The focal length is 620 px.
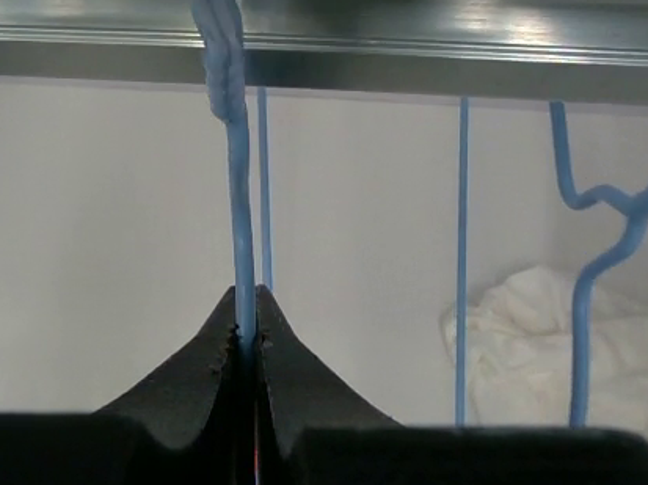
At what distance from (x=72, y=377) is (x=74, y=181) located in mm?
198

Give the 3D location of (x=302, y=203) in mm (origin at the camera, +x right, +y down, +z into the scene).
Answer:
(-22, -39, 607)

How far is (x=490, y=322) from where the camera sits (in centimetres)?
54.1

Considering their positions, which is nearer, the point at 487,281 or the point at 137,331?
the point at 137,331

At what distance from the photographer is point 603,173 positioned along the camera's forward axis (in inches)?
24.99

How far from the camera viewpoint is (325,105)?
649 mm

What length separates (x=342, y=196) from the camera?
611mm

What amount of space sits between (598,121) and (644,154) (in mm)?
54

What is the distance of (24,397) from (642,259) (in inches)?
22.77

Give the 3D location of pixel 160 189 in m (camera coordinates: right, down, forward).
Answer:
(-0.164, -0.054, 0.605)

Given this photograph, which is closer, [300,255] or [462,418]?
[462,418]

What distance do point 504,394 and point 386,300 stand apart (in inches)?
4.91

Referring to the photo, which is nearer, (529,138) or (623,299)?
(623,299)

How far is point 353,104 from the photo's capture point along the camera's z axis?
65.1 centimetres

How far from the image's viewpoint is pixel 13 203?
0.591 m

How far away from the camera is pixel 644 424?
508 mm

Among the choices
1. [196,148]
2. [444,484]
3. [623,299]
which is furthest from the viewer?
[196,148]

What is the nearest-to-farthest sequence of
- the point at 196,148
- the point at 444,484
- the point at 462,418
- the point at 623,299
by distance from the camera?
the point at 444,484 → the point at 462,418 → the point at 623,299 → the point at 196,148

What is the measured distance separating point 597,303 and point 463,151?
0.185 metres

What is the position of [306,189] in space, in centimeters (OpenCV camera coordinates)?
(-1.8, -5.3, 61.3)

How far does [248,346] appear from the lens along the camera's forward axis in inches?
4.30

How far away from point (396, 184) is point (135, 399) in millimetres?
552

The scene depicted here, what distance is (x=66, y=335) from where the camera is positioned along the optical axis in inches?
21.54
